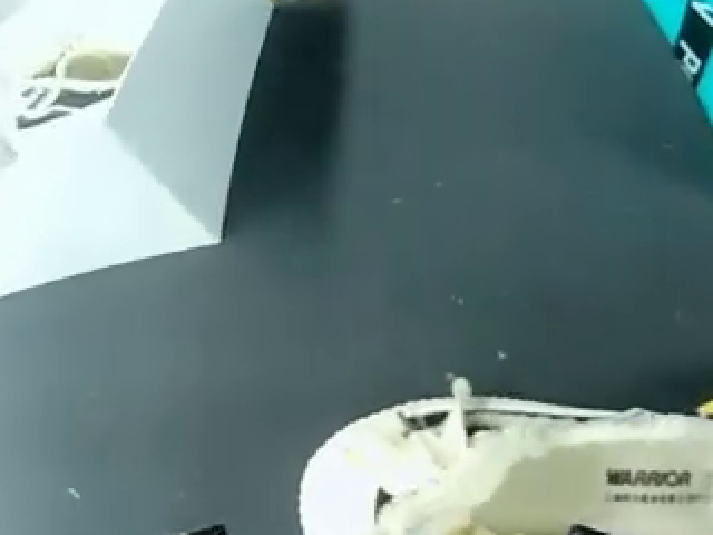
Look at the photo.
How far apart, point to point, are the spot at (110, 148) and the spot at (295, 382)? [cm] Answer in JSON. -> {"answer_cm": 17.4}
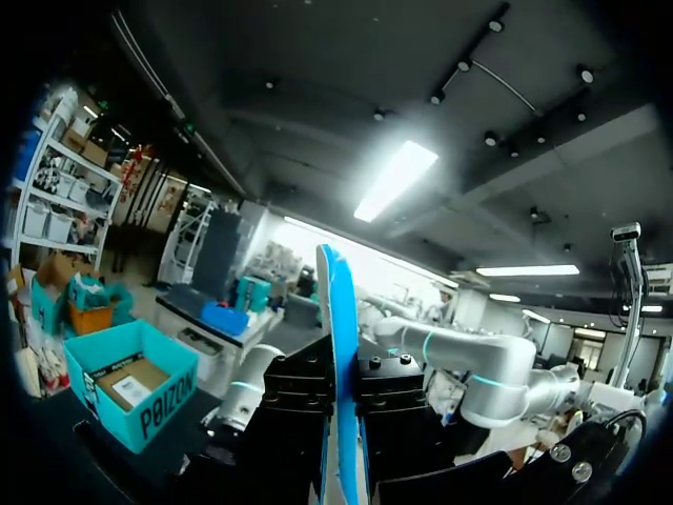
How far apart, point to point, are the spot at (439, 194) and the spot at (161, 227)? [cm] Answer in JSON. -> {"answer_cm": 435.4}
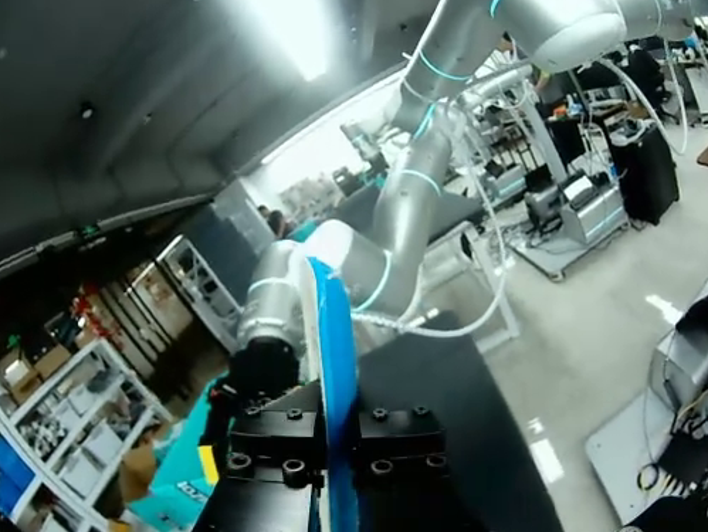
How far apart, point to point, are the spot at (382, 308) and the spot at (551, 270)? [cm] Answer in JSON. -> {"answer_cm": 161.9}
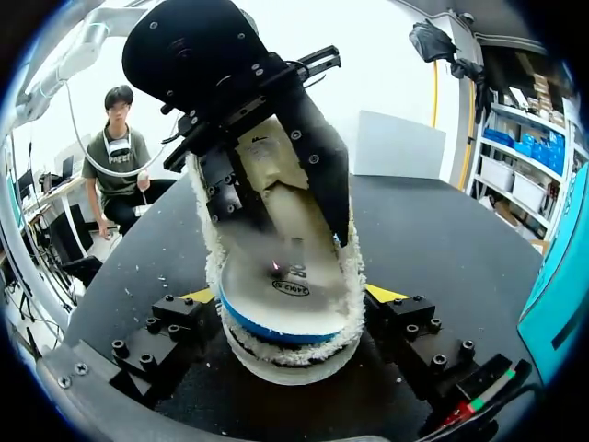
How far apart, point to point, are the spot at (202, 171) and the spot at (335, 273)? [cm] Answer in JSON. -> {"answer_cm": 8.8}
